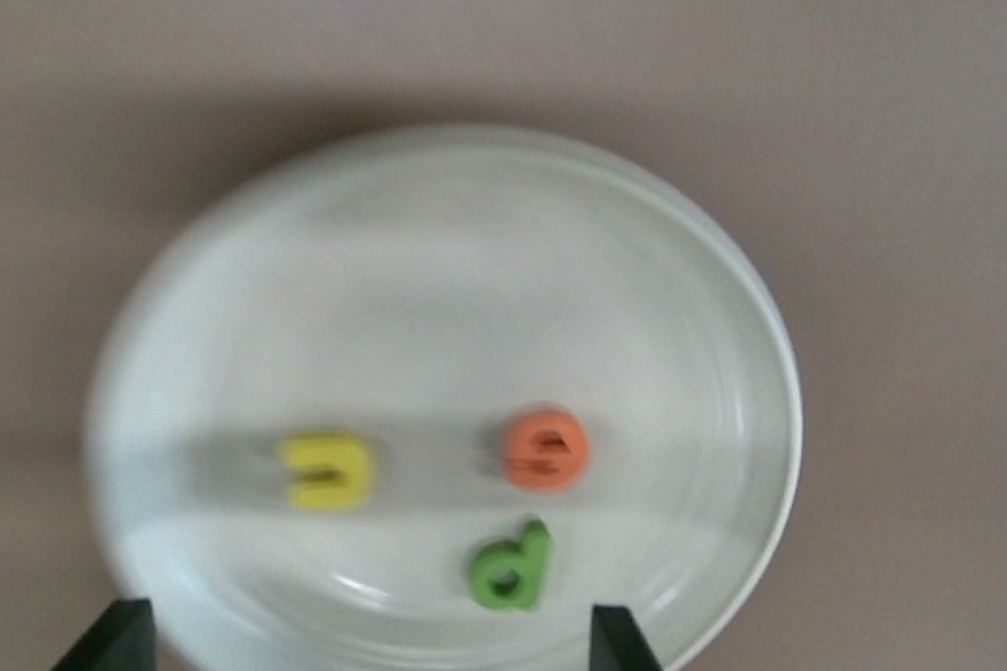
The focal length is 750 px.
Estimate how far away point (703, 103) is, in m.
0.202
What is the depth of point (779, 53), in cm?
19.8
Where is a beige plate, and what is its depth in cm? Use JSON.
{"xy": [676, 287], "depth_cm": 21.2}
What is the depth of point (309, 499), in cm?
22.7
